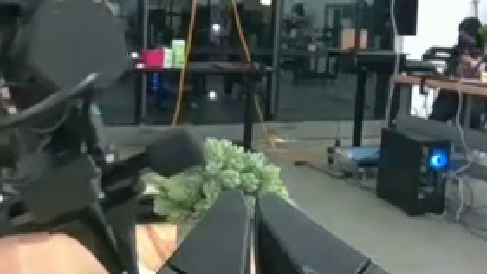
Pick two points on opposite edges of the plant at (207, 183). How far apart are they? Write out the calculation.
True span ≈ 13.1 cm
Edges: (154, 204), (267, 160)
Apparent span = √((267 − 154)² + (204 − 160)²) = 121 px
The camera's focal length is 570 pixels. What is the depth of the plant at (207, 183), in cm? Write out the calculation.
Depth = focal length × true span ÷ apparent span = 570 × 13.1 ÷ 121 = 61.7 cm
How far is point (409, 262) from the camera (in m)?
2.77
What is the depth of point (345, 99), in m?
5.44
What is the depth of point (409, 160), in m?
3.43
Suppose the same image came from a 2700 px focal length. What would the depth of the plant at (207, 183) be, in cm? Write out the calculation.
Depth = focal length × true span ÷ apparent span = 2700 × 13.1 ÷ 121 = 292.3 cm
